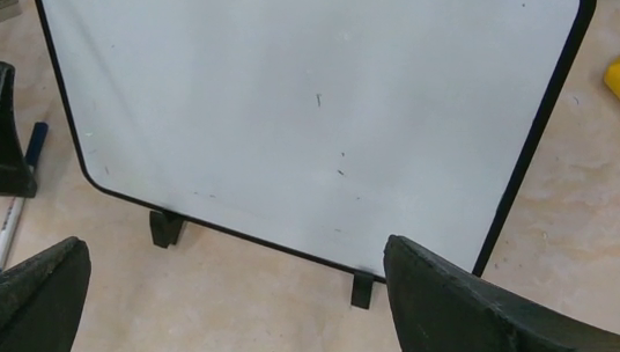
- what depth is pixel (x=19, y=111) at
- 17.6 inches.
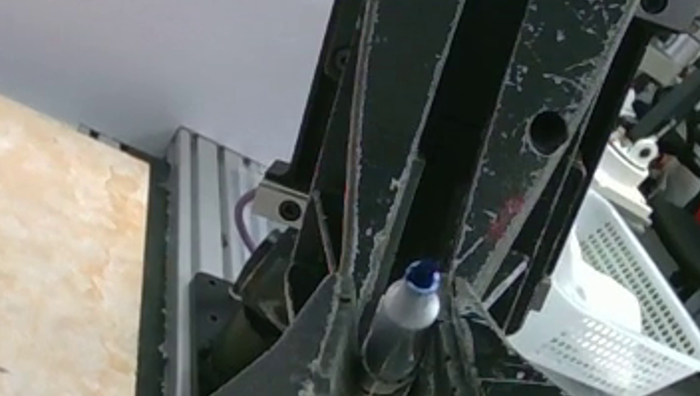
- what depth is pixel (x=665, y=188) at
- 166.1 inches.
